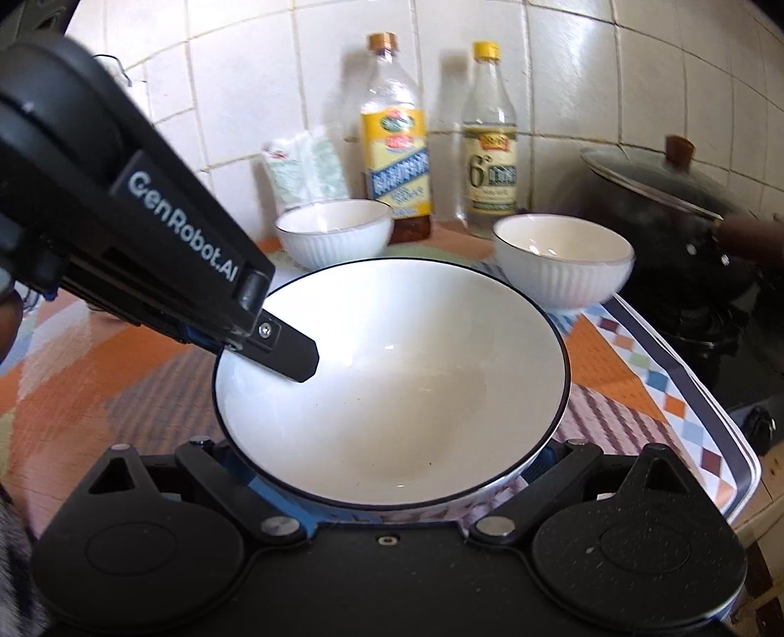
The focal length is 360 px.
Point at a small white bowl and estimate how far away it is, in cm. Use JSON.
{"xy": [347, 231], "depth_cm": 31.1}
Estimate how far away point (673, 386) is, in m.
0.190
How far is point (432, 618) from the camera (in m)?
0.038
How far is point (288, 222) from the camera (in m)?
0.370
